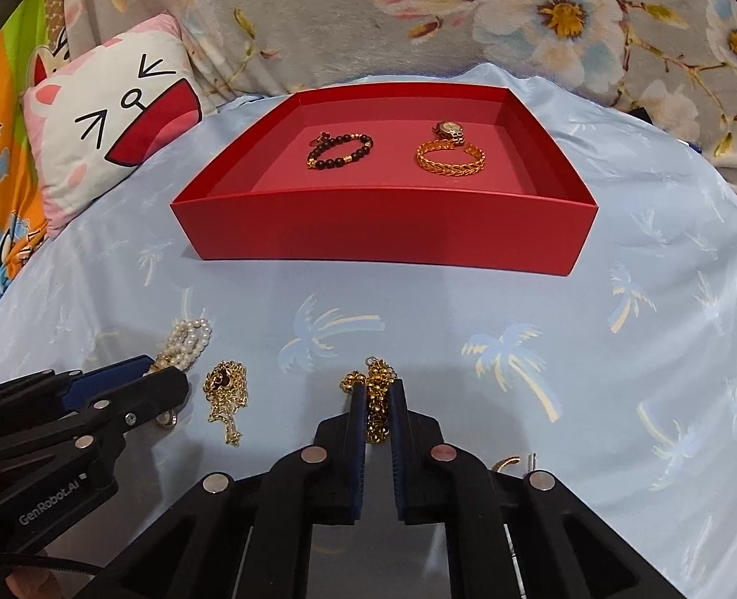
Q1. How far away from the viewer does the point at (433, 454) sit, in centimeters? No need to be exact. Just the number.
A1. 7

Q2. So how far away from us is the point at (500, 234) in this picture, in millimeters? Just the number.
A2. 146

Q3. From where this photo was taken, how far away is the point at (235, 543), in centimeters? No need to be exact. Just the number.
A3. 5

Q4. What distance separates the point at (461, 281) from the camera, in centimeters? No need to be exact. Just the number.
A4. 16

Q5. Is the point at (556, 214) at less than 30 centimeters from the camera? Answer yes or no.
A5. Yes

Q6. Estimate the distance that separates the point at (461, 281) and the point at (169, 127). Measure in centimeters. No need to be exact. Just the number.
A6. 52

